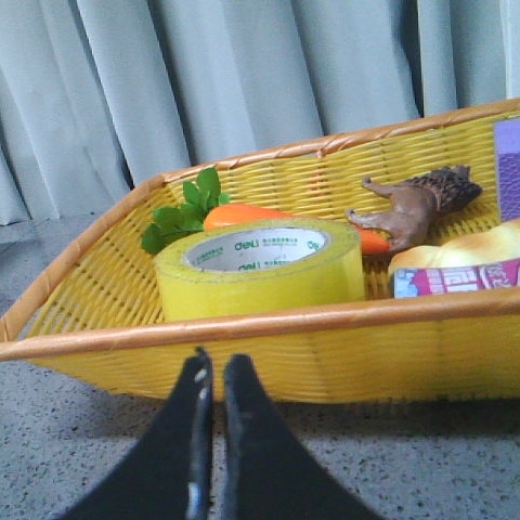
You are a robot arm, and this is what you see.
<question>how far is the yellow tape roll at 311,273 in front of gripper along the direction its pointing
No need to be exact.</question>
<answer>~0.12 m</answer>
<question>gripper has to go right for the yellow basket at 468,346? Reply YES or NO.</question>
<answer>YES</answer>
<question>0.05 m forward along the gripper axis — would that still leave it short of the yellow basket at 468,346? Reply YES or NO.</question>
<answer>YES</answer>
<question>Tell me which way, left or right, the TCP should go for the yellow tape roll at 311,273.</question>
<answer>right</answer>
